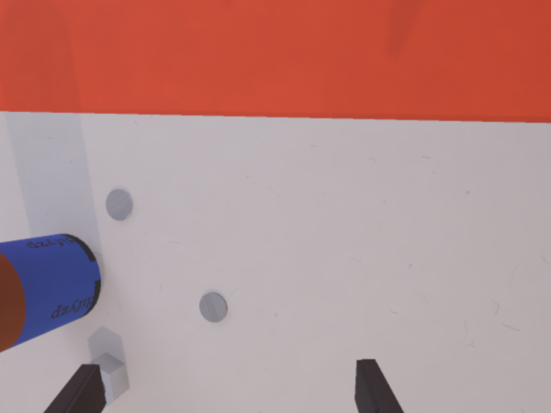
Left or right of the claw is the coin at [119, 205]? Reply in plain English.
Left for the coin at [119, 205].
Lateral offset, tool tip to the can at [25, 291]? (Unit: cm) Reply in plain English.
About 12.7 centimeters left, I think.
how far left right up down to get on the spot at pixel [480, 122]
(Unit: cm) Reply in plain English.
I'd say 12.0 centimeters right and 7.6 centimeters up.
